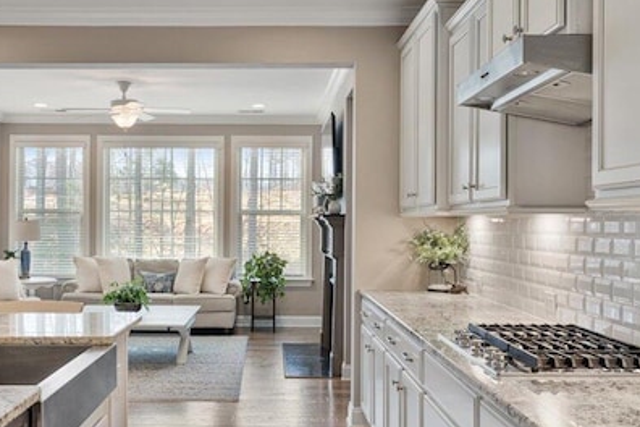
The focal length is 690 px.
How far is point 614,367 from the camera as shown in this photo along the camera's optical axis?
6.73 ft

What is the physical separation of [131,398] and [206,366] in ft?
3.99

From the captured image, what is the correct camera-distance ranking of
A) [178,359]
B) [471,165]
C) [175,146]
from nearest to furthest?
1. [471,165]
2. [178,359]
3. [175,146]

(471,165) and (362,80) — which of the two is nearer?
(471,165)

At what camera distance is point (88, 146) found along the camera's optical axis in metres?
9.03

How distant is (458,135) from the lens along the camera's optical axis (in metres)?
3.50

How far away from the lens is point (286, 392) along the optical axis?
18.0ft

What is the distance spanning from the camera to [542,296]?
3.17 metres

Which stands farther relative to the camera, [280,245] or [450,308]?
[280,245]

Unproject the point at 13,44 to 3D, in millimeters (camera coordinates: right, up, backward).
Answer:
(-2005, 1108, -4301)

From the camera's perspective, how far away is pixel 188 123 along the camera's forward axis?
9.09 meters

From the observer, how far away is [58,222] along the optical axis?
29.4 ft

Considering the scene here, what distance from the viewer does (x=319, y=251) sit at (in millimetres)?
9148

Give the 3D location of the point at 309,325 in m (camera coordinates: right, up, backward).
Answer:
(-0.15, -1.46, -8.98)

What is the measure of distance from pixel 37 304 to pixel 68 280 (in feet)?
18.9

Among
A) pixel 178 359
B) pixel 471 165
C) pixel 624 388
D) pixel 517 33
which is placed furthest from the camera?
pixel 178 359

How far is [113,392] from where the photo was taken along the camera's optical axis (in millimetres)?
2599

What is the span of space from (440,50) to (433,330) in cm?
159

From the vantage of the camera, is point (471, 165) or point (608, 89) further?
point (471, 165)

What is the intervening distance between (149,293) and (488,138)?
6072 mm

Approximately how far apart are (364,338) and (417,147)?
123 centimetres

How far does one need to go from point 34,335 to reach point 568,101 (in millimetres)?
2041

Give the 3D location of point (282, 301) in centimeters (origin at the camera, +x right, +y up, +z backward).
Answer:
(-51, -116, -905)
